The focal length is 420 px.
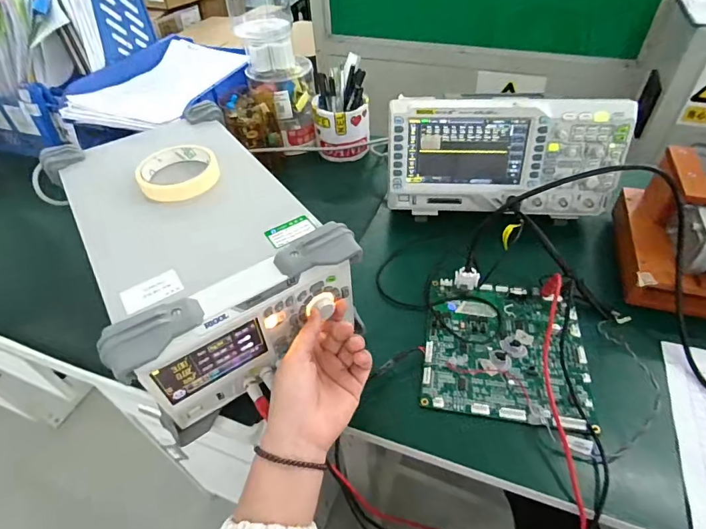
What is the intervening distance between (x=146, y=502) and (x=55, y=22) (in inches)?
50.49

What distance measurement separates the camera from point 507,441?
0.421 m

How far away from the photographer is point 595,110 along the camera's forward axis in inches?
20.98

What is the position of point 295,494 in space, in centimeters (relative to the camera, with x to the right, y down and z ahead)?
(-4.8, 18.9, 34.8)

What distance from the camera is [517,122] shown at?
0.556m

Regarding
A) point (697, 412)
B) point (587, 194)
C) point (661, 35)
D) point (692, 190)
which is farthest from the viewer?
point (661, 35)

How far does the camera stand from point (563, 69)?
1.293 meters

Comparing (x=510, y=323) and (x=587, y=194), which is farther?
(x=587, y=194)

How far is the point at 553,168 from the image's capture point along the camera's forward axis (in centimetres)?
57.2

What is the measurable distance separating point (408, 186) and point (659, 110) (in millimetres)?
813

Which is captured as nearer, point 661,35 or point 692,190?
point 692,190

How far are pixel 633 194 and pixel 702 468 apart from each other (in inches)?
14.46

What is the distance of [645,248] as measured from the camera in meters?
0.518

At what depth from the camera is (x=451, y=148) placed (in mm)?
583

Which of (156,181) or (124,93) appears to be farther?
(124,93)

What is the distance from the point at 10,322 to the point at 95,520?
2.996 ft

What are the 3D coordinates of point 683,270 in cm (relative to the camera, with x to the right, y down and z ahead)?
(38.0, 0.6, 47.6)

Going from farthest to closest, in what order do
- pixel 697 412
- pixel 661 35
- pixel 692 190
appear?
pixel 661 35 > pixel 692 190 > pixel 697 412

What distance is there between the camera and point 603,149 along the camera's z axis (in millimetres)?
551

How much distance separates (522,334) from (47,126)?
86.3 centimetres

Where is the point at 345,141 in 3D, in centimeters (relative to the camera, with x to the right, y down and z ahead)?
(-1.5, -23.0, 78.3)

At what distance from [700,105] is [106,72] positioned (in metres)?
1.267

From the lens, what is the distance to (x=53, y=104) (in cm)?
75.1
